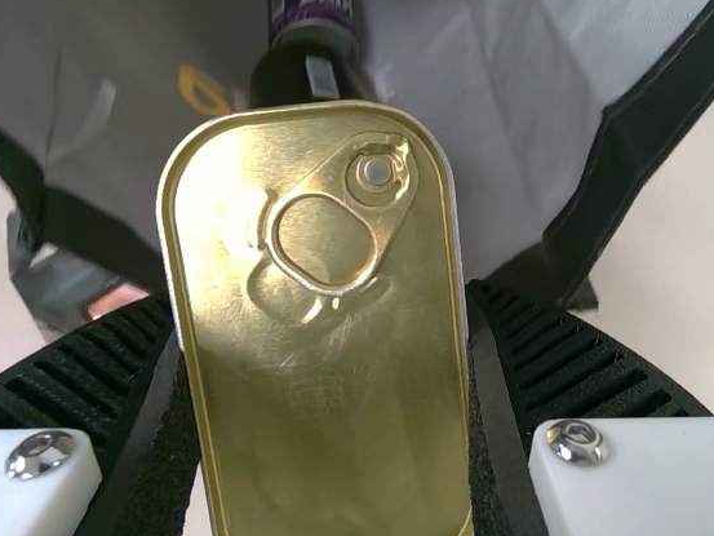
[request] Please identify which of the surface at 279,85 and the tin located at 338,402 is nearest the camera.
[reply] The tin located at 338,402.
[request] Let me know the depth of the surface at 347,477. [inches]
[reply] 3.8 inches.
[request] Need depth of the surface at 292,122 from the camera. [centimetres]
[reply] 9.4 centimetres.
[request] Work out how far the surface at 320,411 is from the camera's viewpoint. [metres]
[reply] 0.097 metres.
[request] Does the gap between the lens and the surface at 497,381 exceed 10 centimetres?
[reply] No.
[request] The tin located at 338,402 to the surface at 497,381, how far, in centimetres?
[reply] 3.1 centimetres.
